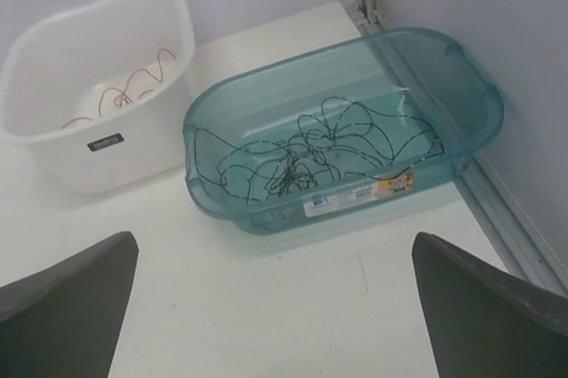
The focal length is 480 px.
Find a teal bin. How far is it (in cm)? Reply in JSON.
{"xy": [355, 124], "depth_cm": 67.3}
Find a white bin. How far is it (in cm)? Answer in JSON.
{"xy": [97, 139], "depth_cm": 61.3}
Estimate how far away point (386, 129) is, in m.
0.653
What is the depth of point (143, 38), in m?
0.875
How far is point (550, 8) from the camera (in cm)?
41.3
